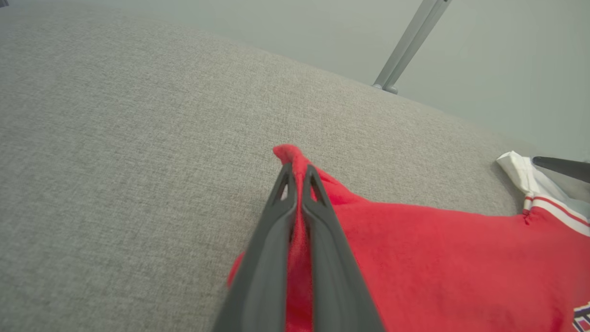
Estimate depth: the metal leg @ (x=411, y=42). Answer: 547 millimetres
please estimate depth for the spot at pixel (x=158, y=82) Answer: 180 millimetres
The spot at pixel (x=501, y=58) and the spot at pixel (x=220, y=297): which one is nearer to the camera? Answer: the spot at pixel (x=220, y=297)
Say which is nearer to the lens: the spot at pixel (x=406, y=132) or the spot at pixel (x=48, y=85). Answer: the spot at pixel (x=48, y=85)
